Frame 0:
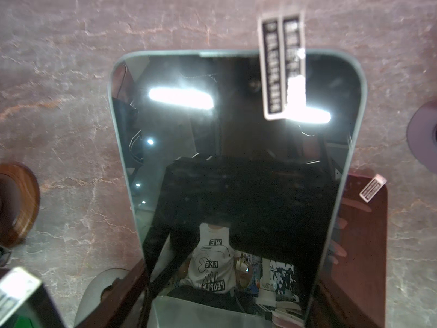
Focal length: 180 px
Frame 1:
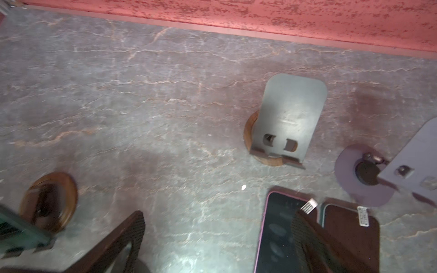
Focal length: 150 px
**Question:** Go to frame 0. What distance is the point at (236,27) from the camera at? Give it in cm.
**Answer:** 24.1 cm

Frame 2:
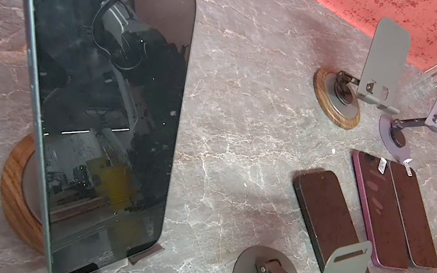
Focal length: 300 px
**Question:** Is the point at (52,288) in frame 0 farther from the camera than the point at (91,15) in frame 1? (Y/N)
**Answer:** N

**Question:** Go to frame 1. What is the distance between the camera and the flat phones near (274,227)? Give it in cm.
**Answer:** 21.6 cm

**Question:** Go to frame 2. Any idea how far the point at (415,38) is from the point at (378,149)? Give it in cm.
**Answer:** 36.4 cm

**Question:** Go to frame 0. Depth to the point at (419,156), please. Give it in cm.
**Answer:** 19.4 cm

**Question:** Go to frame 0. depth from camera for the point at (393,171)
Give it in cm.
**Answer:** 19.4 cm

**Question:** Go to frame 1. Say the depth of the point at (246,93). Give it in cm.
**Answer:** 28.7 cm

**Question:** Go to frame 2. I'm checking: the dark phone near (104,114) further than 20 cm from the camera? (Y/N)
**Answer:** N

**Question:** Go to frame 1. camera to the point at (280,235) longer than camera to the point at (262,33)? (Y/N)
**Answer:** N

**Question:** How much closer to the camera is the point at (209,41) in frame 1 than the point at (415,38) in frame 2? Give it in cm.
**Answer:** 39.5 cm

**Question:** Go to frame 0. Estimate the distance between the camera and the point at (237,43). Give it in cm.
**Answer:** 23.6 cm

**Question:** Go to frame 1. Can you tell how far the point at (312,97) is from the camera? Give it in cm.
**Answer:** 17.6 cm

